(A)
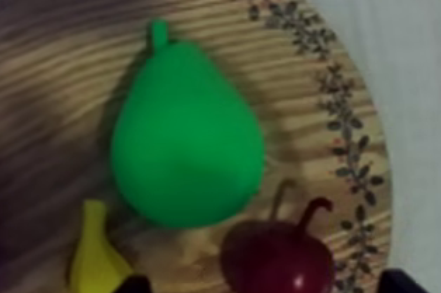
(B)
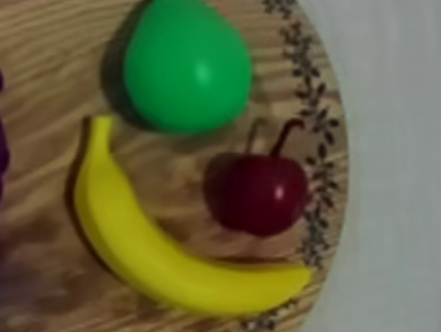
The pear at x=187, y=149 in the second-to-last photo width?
about 6.8 centimetres
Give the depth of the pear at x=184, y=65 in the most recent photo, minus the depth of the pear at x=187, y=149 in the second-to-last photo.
7.0 centimetres
